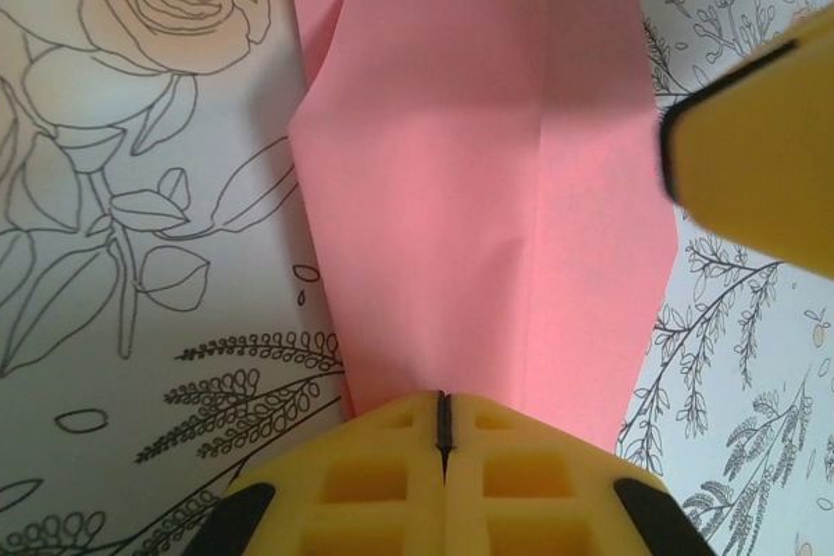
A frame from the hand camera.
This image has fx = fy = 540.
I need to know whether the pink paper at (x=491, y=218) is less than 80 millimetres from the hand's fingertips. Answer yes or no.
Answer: Yes
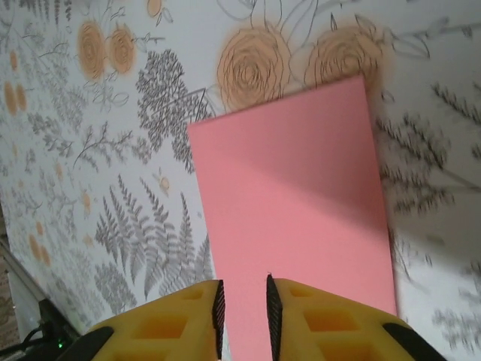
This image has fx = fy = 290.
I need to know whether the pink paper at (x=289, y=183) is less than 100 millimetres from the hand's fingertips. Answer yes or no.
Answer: Yes
